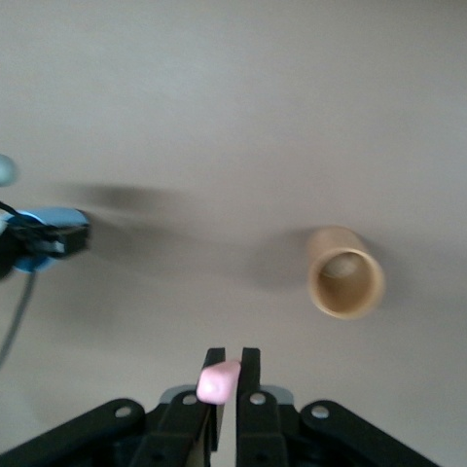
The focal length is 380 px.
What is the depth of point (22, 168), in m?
0.55
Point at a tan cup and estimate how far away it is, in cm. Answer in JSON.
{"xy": [347, 282], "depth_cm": 49.5}
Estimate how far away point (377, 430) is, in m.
0.10
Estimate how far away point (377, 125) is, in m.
0.49
